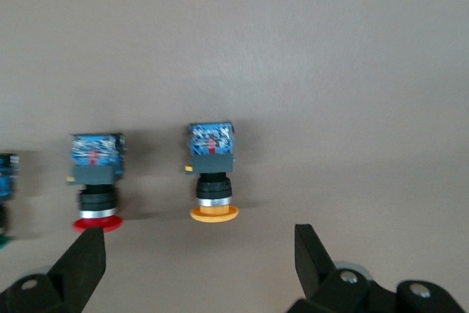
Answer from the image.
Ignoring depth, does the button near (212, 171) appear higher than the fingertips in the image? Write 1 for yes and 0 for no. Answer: 1
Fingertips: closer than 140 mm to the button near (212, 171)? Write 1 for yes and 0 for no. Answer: 1
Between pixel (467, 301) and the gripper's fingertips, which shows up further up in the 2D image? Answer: the gripper's fingertips
